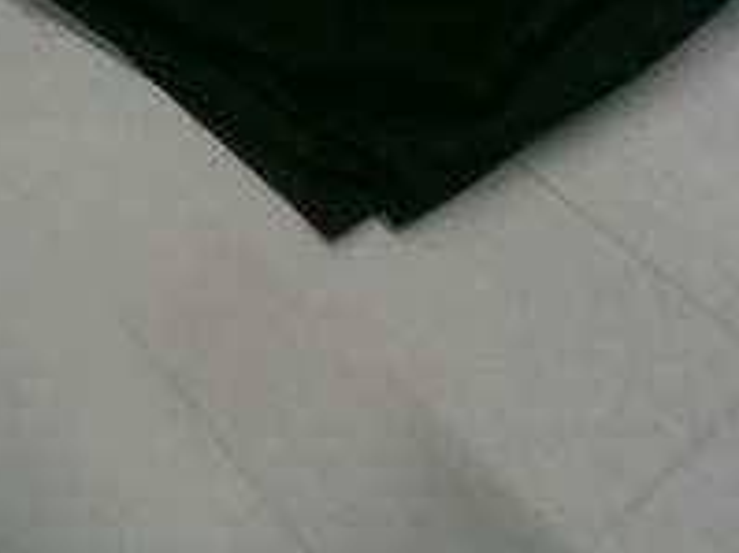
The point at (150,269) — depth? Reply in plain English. Around 18.0 cm.
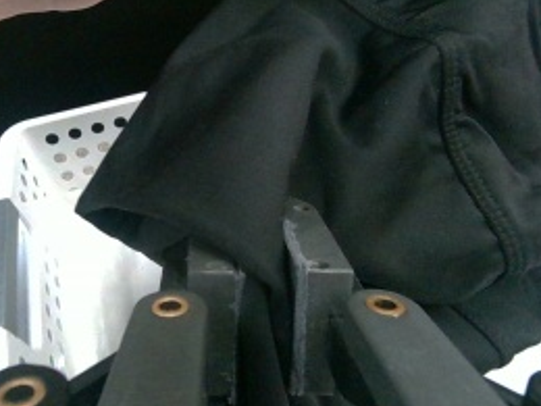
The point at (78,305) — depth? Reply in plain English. Around 26.1 cm.
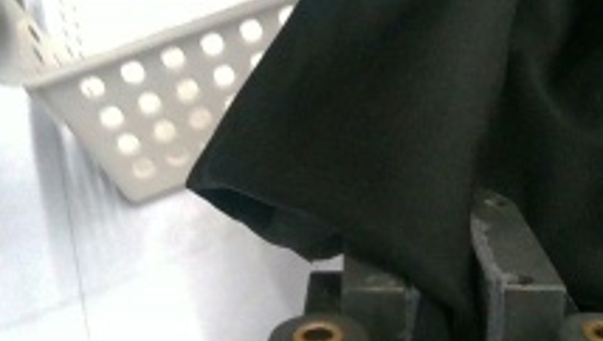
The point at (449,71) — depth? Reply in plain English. Around 9.7 cm.
